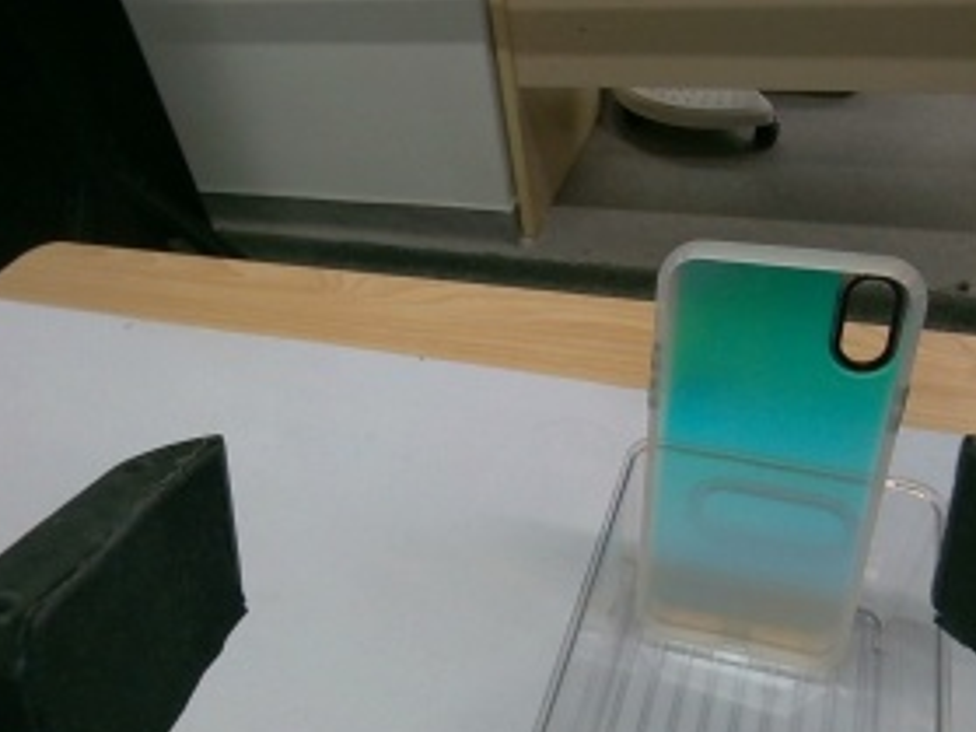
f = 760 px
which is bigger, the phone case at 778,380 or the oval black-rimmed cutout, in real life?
the phone case
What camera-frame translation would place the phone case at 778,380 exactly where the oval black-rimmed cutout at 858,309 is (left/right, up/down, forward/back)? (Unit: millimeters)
right by 19 mm, up by 20 mm, back by 13 mm
